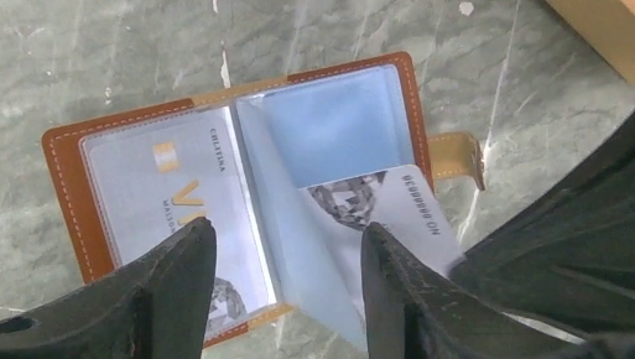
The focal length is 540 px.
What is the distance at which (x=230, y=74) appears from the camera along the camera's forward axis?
226 mm

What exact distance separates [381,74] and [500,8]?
7.7 cm

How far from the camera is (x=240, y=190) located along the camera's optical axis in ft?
0.735

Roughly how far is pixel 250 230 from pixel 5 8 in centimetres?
12.9

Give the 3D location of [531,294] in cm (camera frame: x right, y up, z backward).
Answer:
(6.6, -3.5, -16.6)

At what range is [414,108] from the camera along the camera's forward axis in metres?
0.244

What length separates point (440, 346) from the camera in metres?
0.067

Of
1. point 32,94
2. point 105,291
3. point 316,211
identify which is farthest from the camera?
point 32,94

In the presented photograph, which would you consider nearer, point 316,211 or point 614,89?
point 316,211

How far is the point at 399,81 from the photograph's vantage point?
0.236 metres

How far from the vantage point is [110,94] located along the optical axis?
215 millimetres

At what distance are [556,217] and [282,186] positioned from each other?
10.9 centimetres

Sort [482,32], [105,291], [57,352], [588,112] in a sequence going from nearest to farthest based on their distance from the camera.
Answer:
[57,352], [105,291], [482,32], [588,112]

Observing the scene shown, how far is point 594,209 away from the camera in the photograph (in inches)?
5.39

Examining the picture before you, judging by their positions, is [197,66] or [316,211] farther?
[197,66]

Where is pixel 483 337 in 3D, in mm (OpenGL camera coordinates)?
(22, -21, -73)

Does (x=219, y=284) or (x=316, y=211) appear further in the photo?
(x=219, y=284)

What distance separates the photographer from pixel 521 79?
0.266m

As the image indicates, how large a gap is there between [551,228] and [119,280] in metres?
0.113

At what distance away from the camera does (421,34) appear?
24.7 centimetres

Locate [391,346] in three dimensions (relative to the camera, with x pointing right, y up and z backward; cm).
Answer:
(1.3, -3.0, -9.6)

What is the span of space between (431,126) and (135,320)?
198 millimetres

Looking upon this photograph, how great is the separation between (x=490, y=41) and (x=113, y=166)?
0.182 m
